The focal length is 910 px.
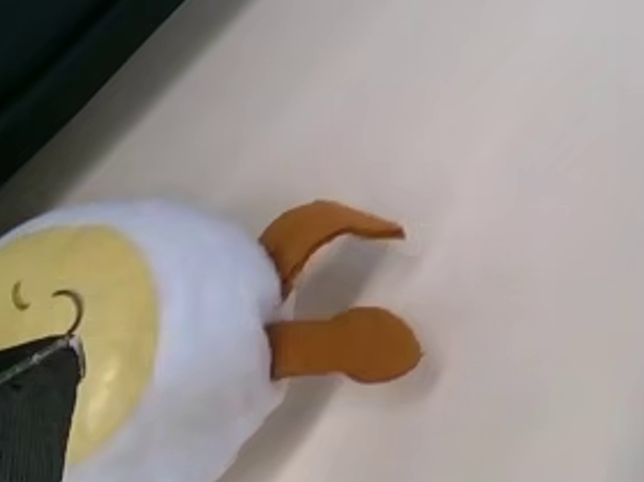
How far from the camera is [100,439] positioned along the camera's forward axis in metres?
0.150

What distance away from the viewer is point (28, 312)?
6.25 inches

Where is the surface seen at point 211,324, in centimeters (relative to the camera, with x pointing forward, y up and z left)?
(16.1, -1.5, 2.0)

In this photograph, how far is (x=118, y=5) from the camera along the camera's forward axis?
7.72 inches

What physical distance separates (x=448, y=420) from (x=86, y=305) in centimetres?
7.0

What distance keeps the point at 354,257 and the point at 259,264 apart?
2.4cm

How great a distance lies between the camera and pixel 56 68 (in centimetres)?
18.9

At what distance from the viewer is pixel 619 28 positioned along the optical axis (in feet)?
0.694

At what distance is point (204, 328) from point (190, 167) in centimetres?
5.3

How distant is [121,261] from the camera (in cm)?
16.2

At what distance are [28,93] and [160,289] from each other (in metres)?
0.057

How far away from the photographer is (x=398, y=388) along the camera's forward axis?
0.173 metres

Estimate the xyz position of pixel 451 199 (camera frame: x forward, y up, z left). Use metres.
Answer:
(0.192, 0.009, -0.027)

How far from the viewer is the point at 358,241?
0.621 ft

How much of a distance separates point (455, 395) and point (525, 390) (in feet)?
0.043

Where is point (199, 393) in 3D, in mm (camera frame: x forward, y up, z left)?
(159, -27, 22)

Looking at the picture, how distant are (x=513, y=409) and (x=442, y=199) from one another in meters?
0.048

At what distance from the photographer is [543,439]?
0.166 metres
